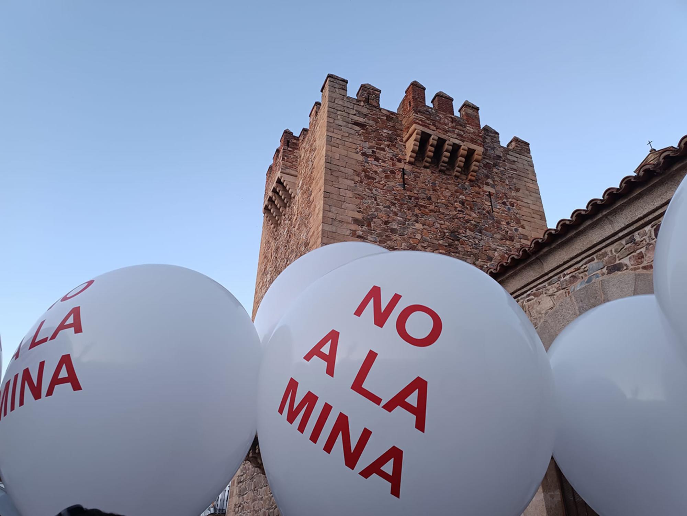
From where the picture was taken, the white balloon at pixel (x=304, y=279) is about 158.5 cm away.
